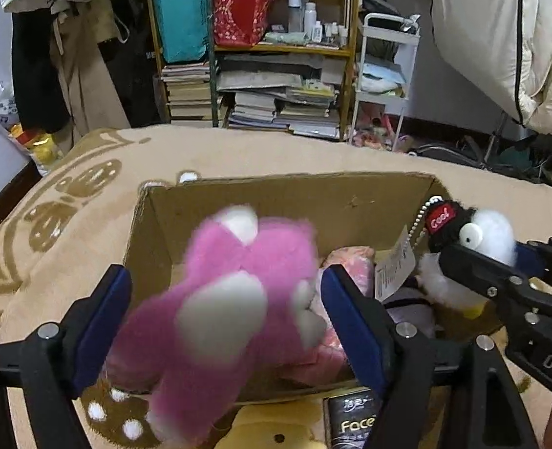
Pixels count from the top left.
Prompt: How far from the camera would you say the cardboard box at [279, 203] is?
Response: It's about 0.234 meters away.

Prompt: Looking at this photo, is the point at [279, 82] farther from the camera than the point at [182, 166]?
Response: yes

